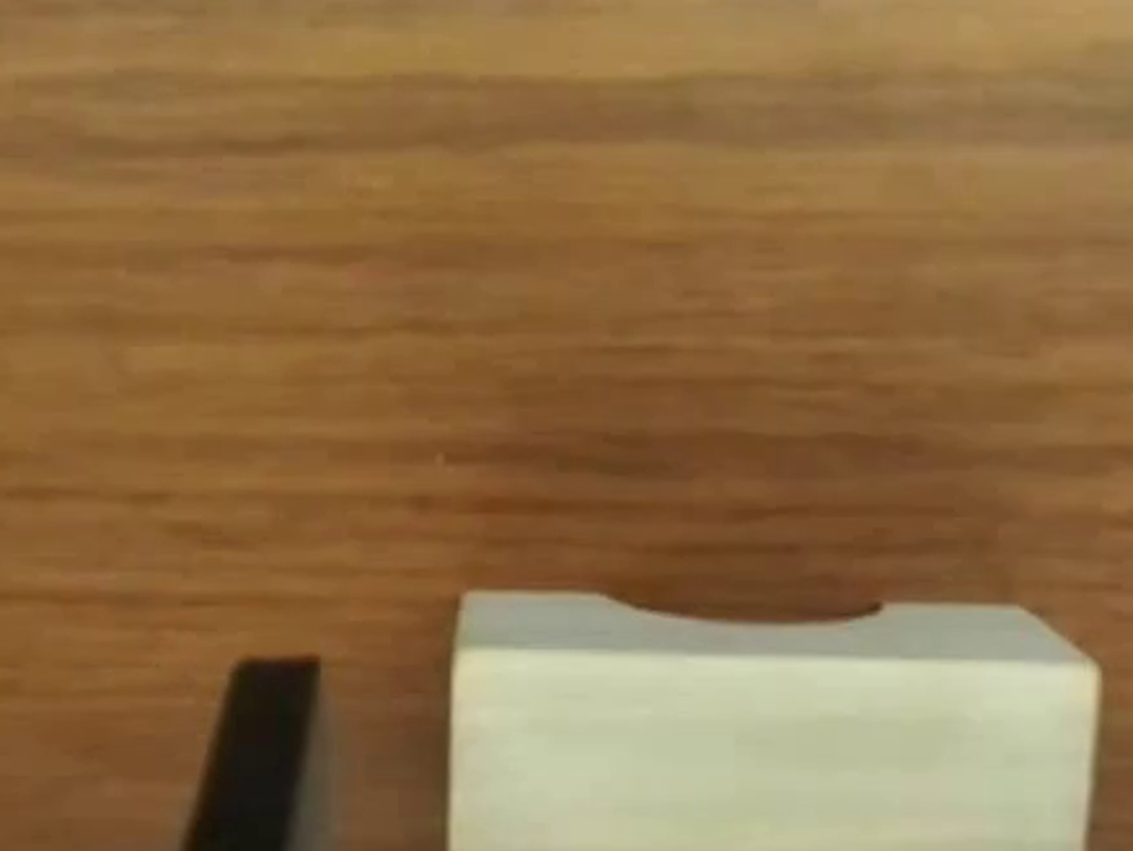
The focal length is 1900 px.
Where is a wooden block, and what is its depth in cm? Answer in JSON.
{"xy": [774, 803], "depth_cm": 17.5}
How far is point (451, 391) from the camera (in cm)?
20.8
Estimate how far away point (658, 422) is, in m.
0.208
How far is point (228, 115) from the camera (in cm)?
20.3
